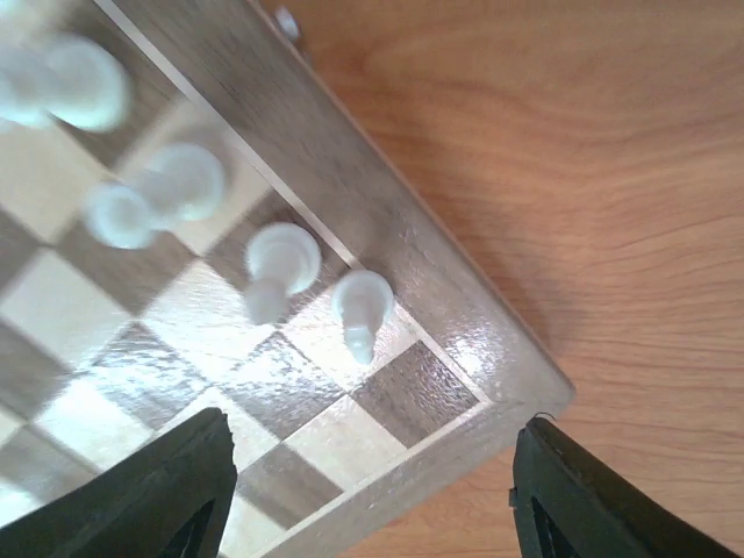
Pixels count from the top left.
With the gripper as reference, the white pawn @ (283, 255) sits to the left.
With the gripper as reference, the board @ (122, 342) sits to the left.
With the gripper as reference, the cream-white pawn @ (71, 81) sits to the left.
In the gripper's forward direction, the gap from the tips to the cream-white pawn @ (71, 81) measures 3.3cm.
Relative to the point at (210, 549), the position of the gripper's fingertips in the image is higher.
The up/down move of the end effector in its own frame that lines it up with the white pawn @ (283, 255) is 2.6cm up.
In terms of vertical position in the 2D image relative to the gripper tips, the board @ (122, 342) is further up.
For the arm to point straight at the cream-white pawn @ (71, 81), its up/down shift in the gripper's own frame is 6.8cm up.
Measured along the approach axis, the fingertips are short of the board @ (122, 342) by 4.4cm.
